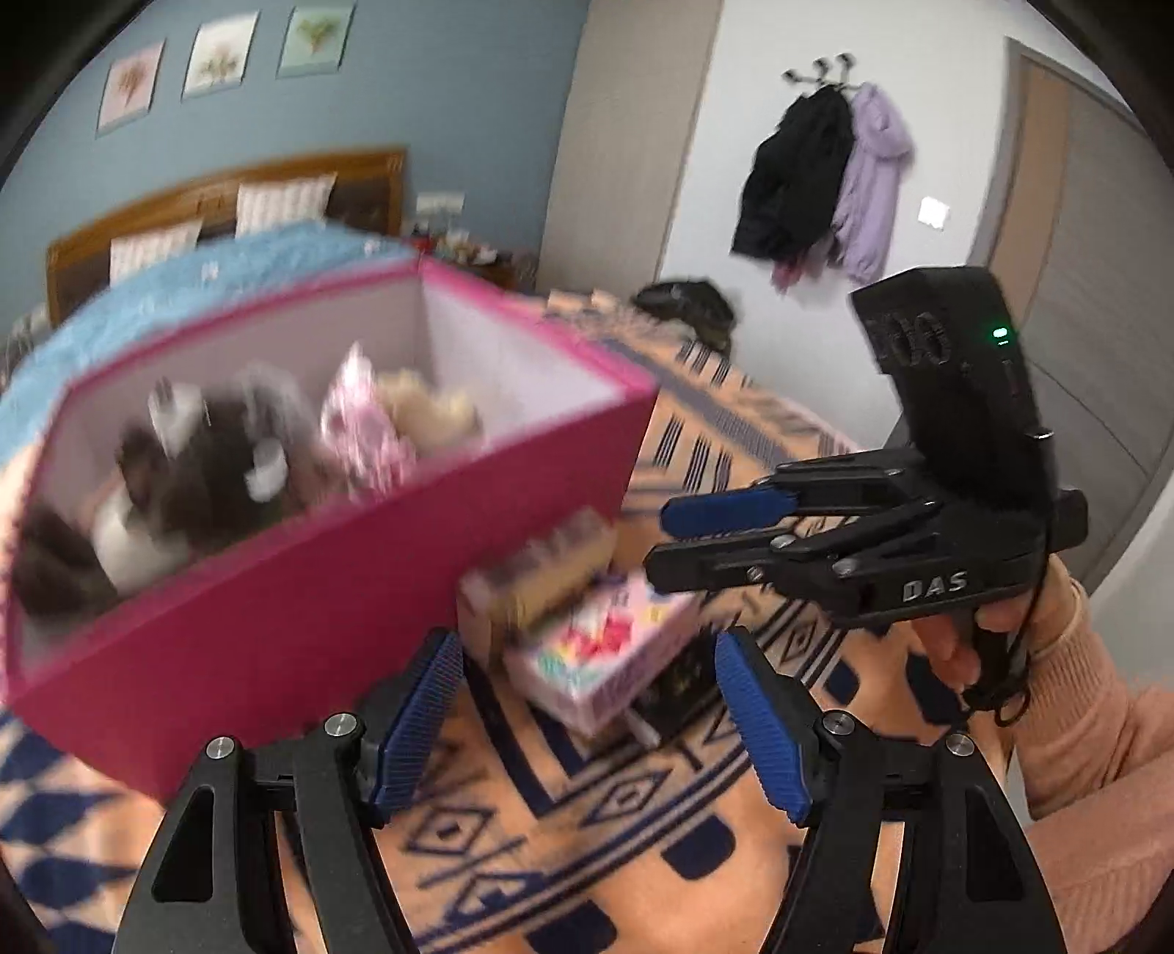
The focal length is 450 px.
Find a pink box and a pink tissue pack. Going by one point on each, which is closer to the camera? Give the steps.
Pink box: pixel (266, 637), depth ~ 11.2 cm
Pink tissue pack: pixel (585, 667), depth ~ 16.0 cm
Compare the depths: 11.2 < 16.0
Answer: pink box
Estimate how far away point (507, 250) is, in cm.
209.5
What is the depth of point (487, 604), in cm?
16.5
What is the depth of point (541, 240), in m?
2.167
